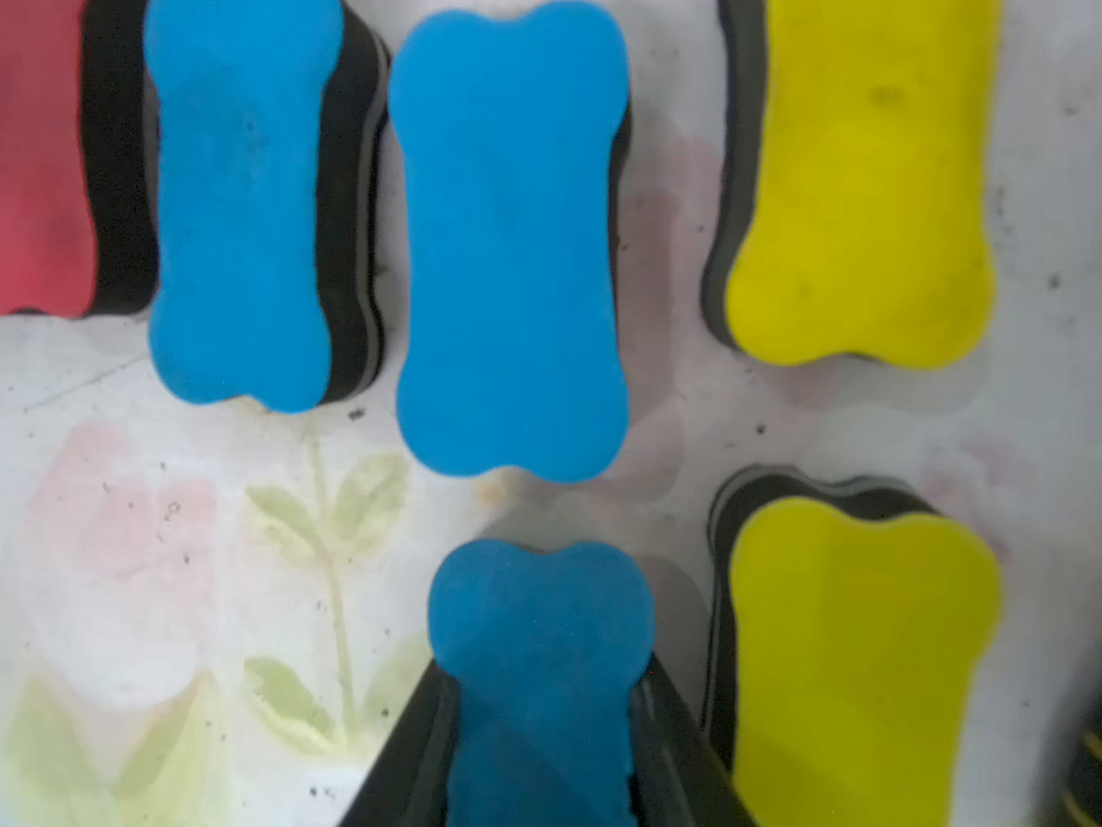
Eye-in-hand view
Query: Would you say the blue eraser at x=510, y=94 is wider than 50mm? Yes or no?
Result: No.
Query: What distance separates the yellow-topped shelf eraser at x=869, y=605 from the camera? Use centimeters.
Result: 8.1cm, roughly.
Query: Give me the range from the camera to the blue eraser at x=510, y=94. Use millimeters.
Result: The camera is 81mm from the blue eraser at x=510, y=94.
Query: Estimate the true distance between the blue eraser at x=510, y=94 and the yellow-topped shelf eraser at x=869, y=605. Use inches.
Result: That's roughly 3.6in.
